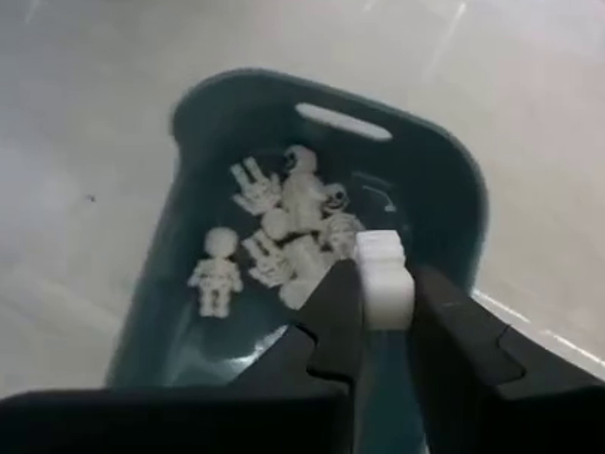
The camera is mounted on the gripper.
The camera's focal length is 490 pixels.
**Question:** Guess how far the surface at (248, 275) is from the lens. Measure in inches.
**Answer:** 7.8 inches

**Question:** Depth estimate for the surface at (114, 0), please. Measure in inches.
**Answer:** 8.5 inches

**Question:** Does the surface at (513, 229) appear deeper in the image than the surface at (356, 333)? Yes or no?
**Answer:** yes

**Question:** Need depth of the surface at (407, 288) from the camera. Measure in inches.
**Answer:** 3.7 inches

